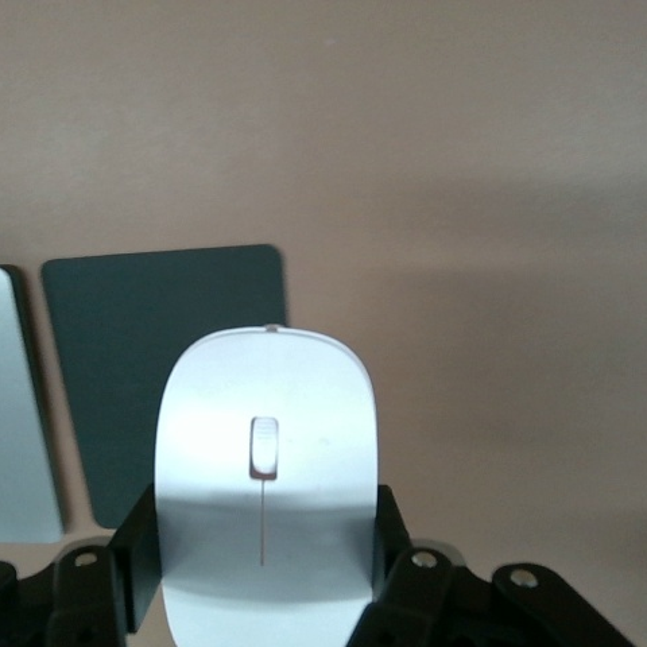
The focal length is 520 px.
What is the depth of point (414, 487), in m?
0.37
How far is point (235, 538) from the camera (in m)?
0.13
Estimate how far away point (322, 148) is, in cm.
31.4
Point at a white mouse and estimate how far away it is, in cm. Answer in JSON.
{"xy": [267, 432], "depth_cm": 12.8}
